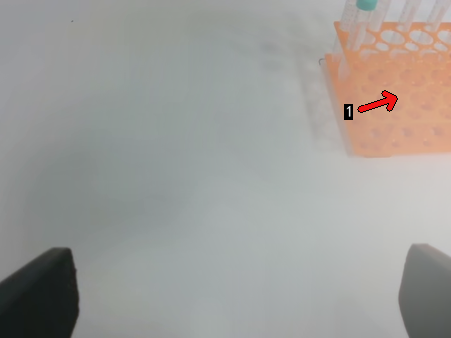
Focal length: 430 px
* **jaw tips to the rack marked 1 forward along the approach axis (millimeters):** 187
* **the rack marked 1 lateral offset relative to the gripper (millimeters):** right by 111
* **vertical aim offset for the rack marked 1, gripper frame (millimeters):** up by 6
